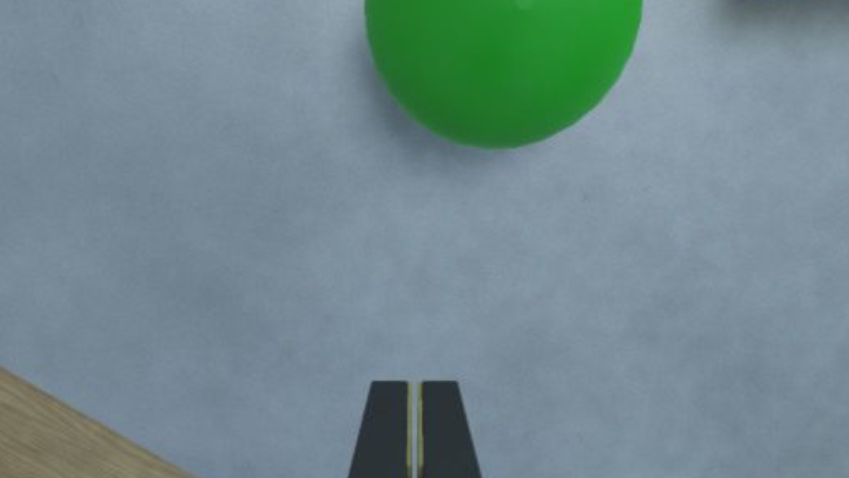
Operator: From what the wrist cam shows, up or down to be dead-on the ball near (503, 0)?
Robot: up
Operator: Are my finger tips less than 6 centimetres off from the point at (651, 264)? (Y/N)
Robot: N
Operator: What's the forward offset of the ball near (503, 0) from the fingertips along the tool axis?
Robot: 1.2 centimetres
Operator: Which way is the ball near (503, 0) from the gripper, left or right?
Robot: right
